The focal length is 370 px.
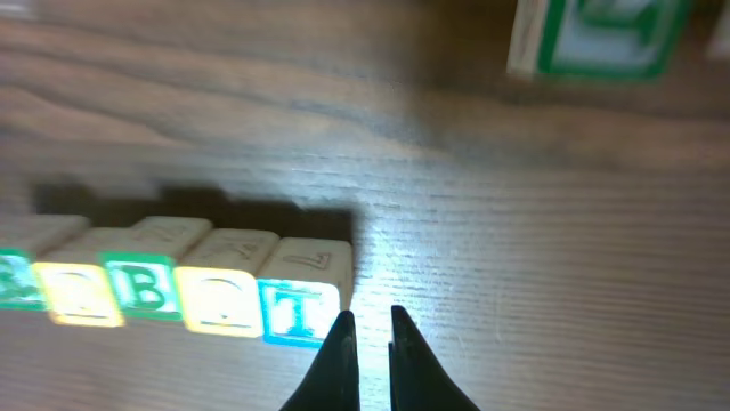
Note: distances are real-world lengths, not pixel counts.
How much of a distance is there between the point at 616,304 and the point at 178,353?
208 millimetres

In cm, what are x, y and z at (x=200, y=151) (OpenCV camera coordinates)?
(-6.4, -2.1, 14.7)

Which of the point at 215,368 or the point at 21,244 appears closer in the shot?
the point at 21,244

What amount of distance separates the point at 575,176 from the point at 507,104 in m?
0.036

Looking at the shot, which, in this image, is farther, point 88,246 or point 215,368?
point 215,368

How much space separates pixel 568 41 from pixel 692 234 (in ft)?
0.317

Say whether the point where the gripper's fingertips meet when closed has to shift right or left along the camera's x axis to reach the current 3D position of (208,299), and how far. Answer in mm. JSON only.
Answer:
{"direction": "left", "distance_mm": 56}

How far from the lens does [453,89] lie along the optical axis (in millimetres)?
125

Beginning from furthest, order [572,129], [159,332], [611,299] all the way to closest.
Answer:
[159,332] > [611,299] > [572,129]

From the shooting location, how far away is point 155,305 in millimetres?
141

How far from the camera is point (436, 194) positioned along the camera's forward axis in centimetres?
14.0

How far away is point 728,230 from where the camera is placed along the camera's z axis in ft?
0.426

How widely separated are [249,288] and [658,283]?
15.5 centimetres

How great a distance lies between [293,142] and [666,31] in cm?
11.2

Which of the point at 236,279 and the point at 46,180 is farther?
the point at 46,180

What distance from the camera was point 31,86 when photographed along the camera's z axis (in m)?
0.146

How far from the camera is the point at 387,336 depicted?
17.0 cm

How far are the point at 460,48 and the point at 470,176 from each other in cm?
4.4

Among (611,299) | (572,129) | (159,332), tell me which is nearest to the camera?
(572,129)

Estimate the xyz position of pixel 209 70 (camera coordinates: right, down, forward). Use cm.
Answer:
(-5.5, -4.9, 13.4)

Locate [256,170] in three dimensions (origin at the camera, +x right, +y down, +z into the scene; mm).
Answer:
(-42, -13, 147)

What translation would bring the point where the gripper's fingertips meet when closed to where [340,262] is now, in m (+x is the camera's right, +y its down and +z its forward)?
(-0.008, -0.013, 0.045)

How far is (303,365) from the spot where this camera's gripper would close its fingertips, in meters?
0.105

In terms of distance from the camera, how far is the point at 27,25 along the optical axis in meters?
0.137

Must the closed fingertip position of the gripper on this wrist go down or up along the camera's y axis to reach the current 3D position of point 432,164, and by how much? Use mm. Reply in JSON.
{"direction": "up", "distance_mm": 49}

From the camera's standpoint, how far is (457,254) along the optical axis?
14.9cm

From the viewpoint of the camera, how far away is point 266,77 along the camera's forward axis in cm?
13.2
